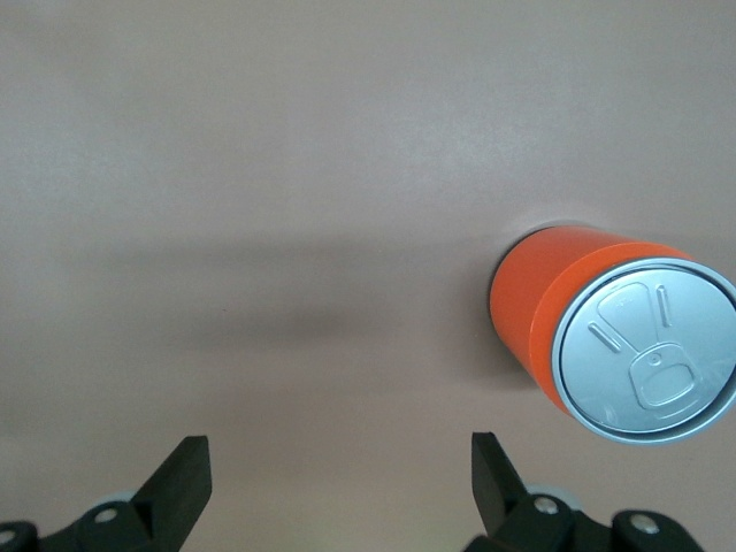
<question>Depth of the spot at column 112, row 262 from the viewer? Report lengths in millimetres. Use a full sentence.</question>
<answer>The camera is separated from the spot at column 112, row 262 by 586 millimeters.</answer>
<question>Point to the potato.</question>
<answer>I can't find the potato in this picture.</answer>
